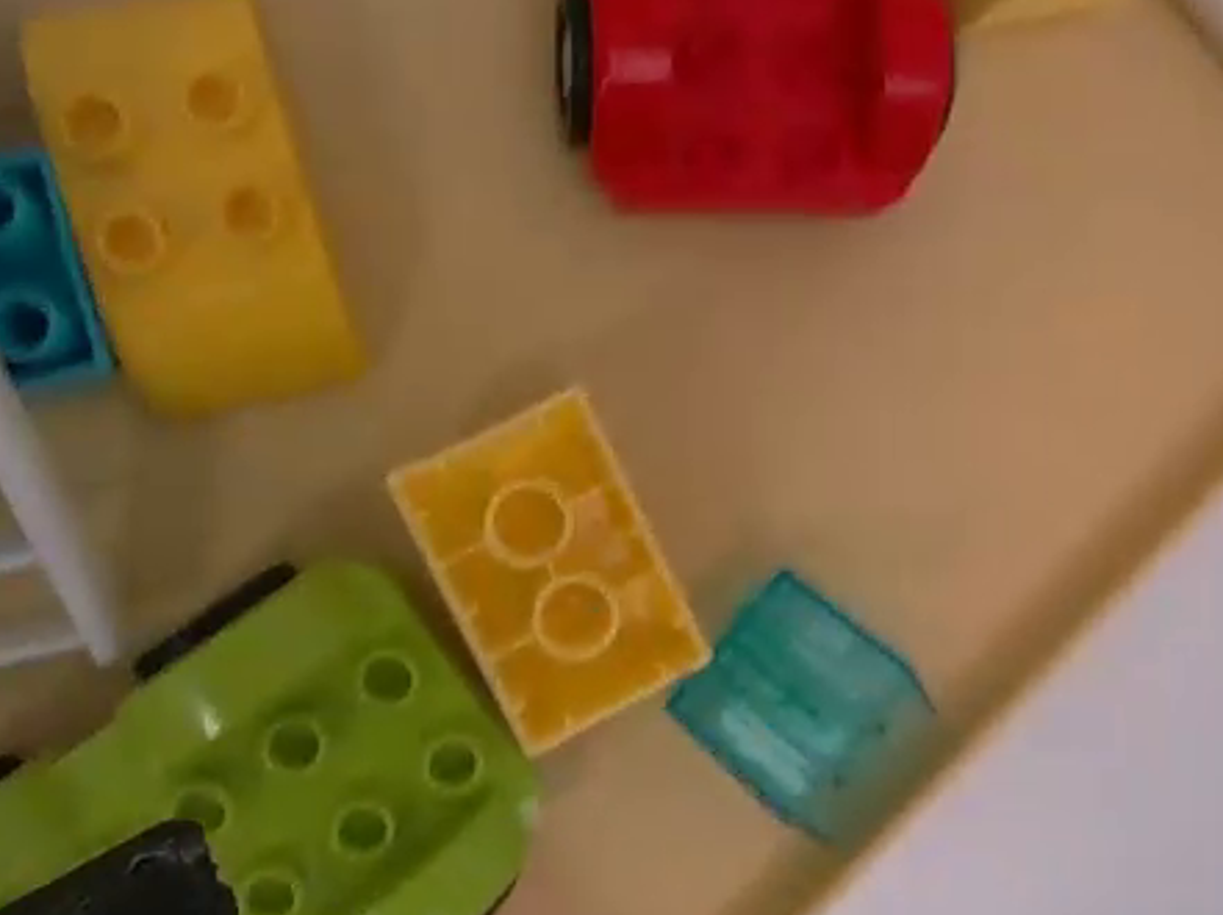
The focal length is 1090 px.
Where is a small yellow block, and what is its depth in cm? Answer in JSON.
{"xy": [533, 539], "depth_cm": 16.6}
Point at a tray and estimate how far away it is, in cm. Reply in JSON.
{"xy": [958, 403], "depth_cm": 20.3}
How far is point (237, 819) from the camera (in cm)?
15.4
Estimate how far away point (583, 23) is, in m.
0.161
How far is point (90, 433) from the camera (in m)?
0.172
